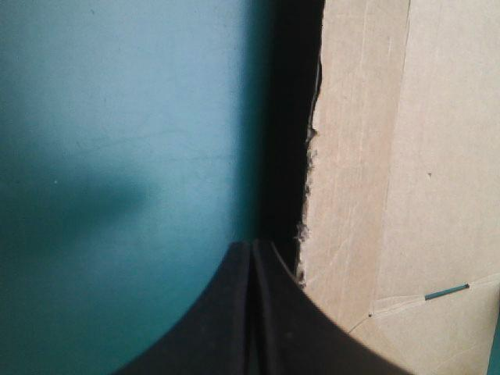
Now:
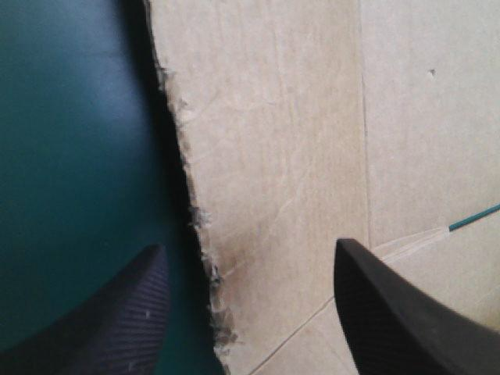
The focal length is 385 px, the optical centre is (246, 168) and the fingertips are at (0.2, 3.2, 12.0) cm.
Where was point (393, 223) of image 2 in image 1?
[391, 282]
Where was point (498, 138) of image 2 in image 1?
[462, 233]
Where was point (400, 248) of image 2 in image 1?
[392, 305]
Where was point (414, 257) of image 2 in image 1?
[400, 315]
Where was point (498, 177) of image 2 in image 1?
[458, 264]
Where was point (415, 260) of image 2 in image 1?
[401, 318]
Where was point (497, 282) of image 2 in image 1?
[452, 354]
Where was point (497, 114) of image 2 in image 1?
[463, 215]
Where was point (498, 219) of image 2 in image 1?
[457, 299]
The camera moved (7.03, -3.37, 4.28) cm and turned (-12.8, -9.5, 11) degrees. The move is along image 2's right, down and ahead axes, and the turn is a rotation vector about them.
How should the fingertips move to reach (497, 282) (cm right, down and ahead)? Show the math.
Match in image 1: (452, 354)
Lens distortion: small
Without the rotation = (452, 354) rotated by (12.8, 9.5, -11) degrees = (550, 223)
Disparity in y = 223 - 282 = -59 px
Pixels from centre = 223 - 168 = 55 px
Depth = (focal length * move down - pixels from centre * move ahead) / disparity = (385 * (-3.37) - 55 * 4.28) / (-59) = (-1297.45 - 235.4) / (-59) = -1532.85 / (-59) = 26.0 cm
Right of the camera: about 16.6 cm
Down from the camera: about 7.7 cm
Offset = (right, down, depth) - fingertips = (16.6, 7.7, 26.0) - (0.2, 3.2, 12.0) = (16.4, 4.5, 14.0) cm
Between the fingers? no
